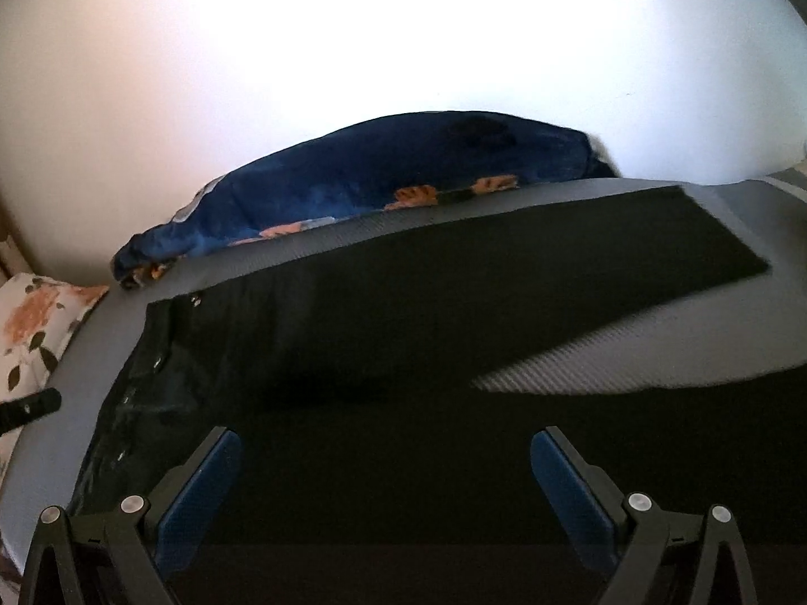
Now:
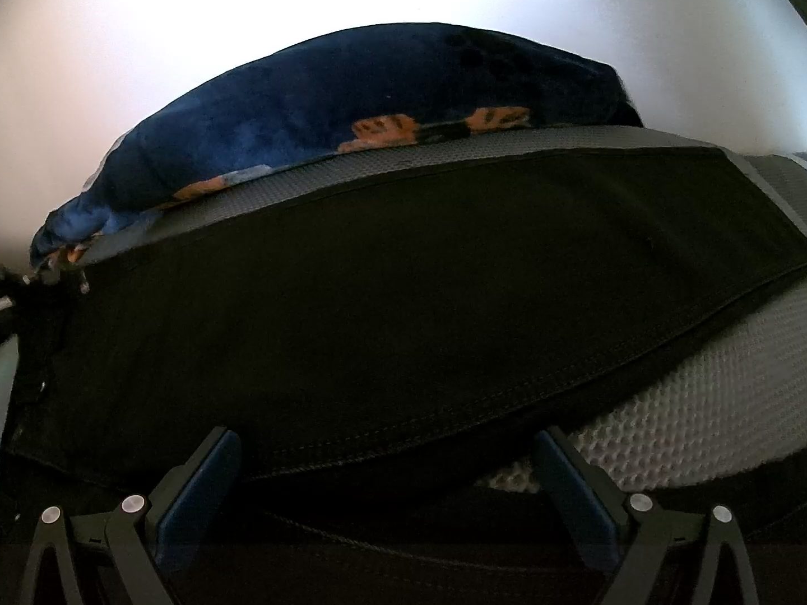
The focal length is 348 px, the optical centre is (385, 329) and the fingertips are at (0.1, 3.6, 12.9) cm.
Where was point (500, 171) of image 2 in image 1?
[495, 225]
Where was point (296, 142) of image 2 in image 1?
[354, 201]
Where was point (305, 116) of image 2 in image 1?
[360, 184]
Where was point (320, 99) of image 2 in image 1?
[370, 172]
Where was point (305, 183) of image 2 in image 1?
[359, 232]
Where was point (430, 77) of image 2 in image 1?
[445, 157]
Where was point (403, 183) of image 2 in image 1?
[428, 235]
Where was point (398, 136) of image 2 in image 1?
[425, 200]
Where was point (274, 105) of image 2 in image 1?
[337, 174]
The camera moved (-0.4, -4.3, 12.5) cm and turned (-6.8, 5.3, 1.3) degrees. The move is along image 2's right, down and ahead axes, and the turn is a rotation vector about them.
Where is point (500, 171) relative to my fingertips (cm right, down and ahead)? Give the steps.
In image 1: (495, 225)
Lens distortion: too large to triangulate
Depth ≈ 21.3 cm
Right of the camera ≈ 7.9 cm
Down from the camera ≈ -10.9 cm
From the fingertips = (right, down, depth) − fingertips = (7.9, -10.9, 21.3) − (0.1, 3.6, 12.9) = (7.8, -14.5, 8.4) cm
Between the fingers? no
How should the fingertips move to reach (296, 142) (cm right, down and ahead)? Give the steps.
In image 1: (354, 201)
Lens distortion: too large to triangulate
Depth ≈ 25.9 cm
Right of the camera ≈ -7.6 cm
Down from the camera ≈ -16.0 cm
From the fingertips = (right, down, depth) − fingertips = (-7.6, -16.0, 25.9) − (0.1, 3.6, 12.9) = (-7.7, -19.6, 13.0) cm
Between the fingers? no
